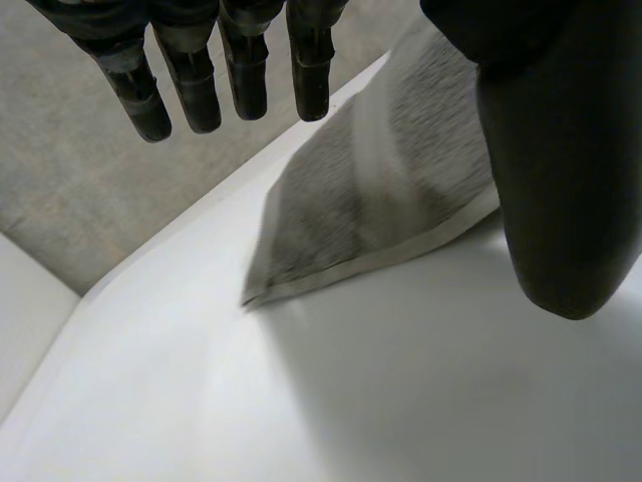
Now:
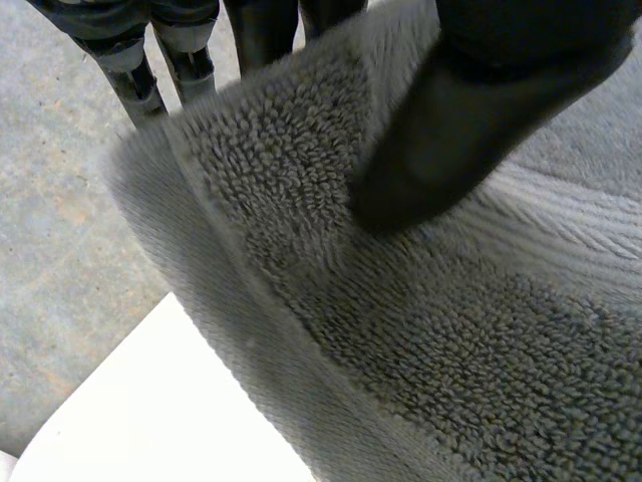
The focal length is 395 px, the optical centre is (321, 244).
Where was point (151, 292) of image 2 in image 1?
[190, 193]
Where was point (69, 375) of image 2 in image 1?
[122, 245]
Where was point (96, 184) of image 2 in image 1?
hidden
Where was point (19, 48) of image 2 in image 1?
out of view
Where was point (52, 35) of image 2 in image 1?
out of view
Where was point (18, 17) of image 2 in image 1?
out of view
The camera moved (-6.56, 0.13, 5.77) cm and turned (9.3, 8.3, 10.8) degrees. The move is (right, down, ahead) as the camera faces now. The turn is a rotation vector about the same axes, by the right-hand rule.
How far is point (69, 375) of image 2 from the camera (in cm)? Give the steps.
Match in image 1: (122, 245)
Lens distortion: small
Corrected for the turn = (122, 245) rotated by (-9.3, -8.3, -10.8) degrees = (49, 360)
Parallax in x = 49 - 69 = -20 px
Pixels from centre = 49 - 321 = -272 px
Depth = (focal length · move right - pixels from centre · move ahead) / parallax = (395 · (-6.56) - (-272) · 5.77) / (-20) = (-2591.2 - (-1569.44)) / (-20) = -1021.76 / (-20) = 51.1 cm
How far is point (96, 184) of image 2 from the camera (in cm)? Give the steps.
Match in image 1: hidden, so can't triangulate
Depth by eye ≈ 50.3 cm
